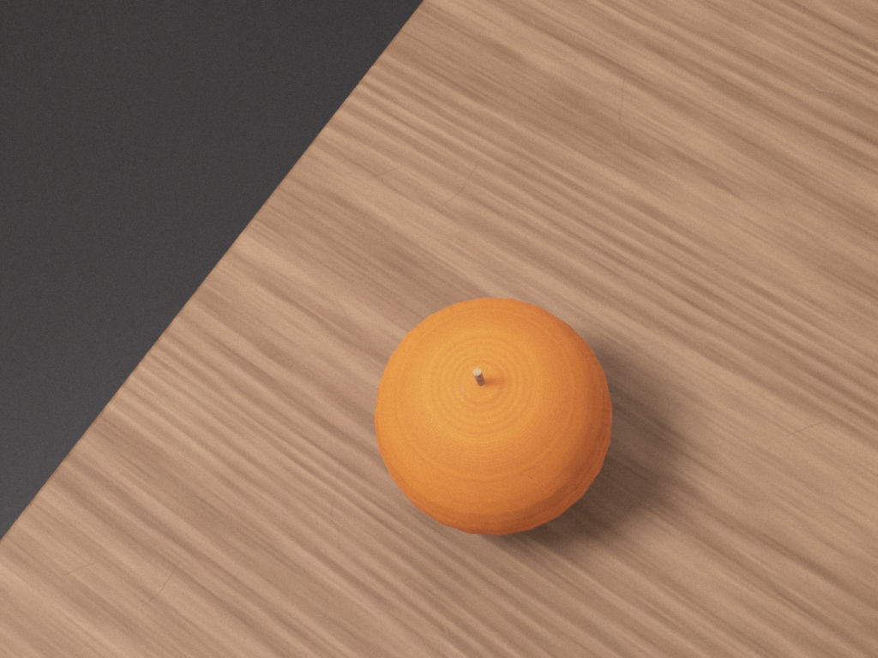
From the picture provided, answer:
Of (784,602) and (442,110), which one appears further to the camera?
(442,110)

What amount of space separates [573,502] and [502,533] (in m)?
0.025

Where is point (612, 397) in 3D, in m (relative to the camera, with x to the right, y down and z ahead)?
(0.061, 0.024, 0.517)

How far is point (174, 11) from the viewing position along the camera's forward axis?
4.946ft

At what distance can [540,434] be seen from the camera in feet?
1.470

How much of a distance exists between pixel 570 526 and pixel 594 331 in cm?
7.1

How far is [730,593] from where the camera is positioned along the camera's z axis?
1.603 ft

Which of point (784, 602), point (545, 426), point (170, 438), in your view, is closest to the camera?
point (545, 426)

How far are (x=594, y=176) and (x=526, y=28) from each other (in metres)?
0.070

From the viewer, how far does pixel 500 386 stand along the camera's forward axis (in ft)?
1.473

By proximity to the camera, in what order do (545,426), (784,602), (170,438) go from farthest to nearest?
1. (170,438)
2. (784,602)
3. (545,426)

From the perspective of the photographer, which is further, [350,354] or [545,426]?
[350,354]

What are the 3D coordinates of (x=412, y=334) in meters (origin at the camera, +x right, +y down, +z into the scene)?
(-0.008, 0.002, 0.473)

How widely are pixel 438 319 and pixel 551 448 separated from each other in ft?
0.187

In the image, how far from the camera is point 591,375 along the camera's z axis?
0.464m

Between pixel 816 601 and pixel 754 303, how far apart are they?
10.6cm

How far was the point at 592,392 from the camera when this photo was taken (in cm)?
46.1

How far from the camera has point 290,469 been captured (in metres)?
0.525

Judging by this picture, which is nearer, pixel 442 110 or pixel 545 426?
pixel 545 426

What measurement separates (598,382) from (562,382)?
18 millimetres

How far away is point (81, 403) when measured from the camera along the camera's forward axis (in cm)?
137.2

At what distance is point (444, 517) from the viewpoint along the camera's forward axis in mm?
468

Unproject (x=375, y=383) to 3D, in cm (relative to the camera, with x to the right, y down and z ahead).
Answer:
(-2.3, 2.0, 53.1)
